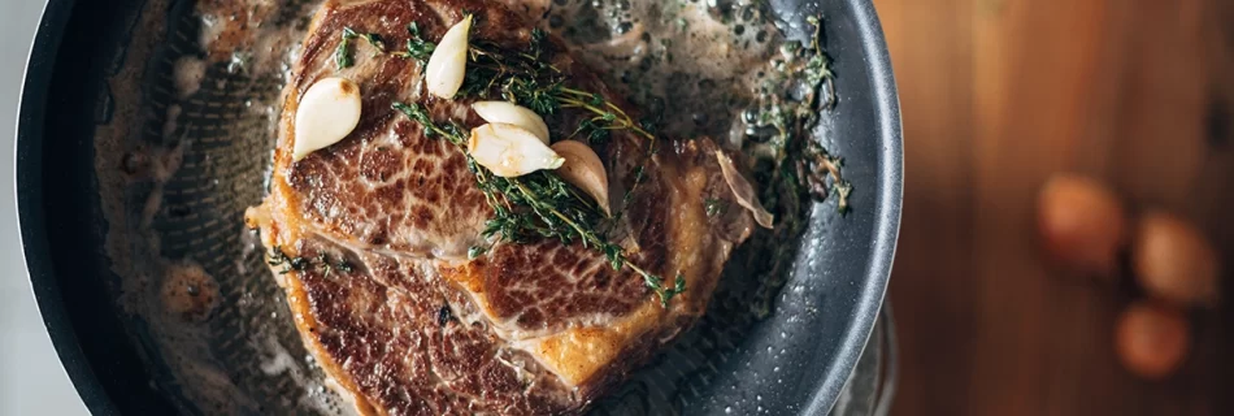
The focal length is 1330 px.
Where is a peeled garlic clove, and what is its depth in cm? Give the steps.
Location: (511, 150)
Edge pixels: (468, 141), (563, 163)
Size in the image = sqrt((563 - 468)**2 + (163 - 141)**2) = 98 px
Real size ~ 3.0 cm
Distance = focal length * real size / size in the image = 1330 * 3.0 / 98 = 40.7 cm
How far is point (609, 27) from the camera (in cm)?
46.8
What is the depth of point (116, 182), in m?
0.452
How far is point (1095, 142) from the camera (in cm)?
54.7
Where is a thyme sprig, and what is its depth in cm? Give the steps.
Location: (539, 207)
Edge pixels: (391, 105), (679, 293)
Size in the image = sqrt((679 - 391)**2 + (293 - 105)**2) = 344 px
Real size ~ 10.8 cm
Distance = focal length * real size / size in the image = 1330 * 10.8 / 344 = 41.8 cm
